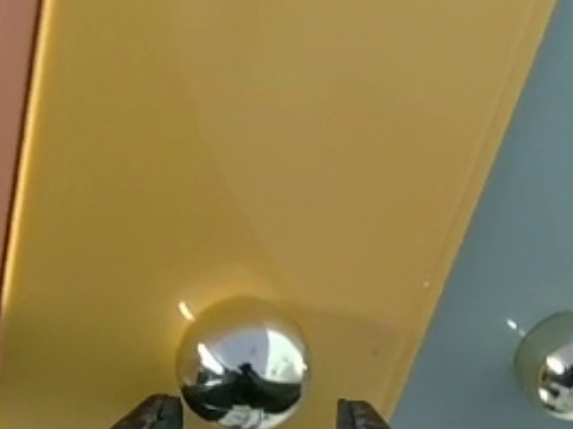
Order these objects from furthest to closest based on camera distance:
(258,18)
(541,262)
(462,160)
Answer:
1. (541,262)
2. (462,160)
3. (258,18)

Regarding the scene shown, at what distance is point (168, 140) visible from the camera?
0.132 m

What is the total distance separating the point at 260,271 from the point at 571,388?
2.92 inches

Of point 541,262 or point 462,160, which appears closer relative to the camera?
point 462,160

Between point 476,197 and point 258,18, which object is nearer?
point 258,18

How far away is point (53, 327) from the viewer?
13.8 centimetres

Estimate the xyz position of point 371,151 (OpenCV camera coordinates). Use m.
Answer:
(0.014, -0.010, 0.145)

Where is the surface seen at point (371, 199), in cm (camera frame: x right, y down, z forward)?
(1.5, -0.2, 14.9)

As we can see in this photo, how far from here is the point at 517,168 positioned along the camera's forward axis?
163 mm

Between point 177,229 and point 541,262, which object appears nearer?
point 177,229

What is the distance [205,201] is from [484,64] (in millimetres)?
52

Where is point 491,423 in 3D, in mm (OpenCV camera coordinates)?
(47, 47, 190)

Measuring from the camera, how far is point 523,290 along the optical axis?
0.578ft

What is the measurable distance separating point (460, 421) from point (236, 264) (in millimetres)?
73

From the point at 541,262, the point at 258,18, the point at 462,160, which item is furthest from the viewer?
the point at 541,262

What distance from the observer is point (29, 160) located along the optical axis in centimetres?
12.6

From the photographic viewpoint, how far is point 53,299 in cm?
13.6

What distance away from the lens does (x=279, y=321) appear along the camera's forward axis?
14.3 cm

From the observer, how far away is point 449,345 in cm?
17.5

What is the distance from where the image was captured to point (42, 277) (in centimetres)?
13.4

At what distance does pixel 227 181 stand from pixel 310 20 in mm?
28

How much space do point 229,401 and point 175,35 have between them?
2.30 inches
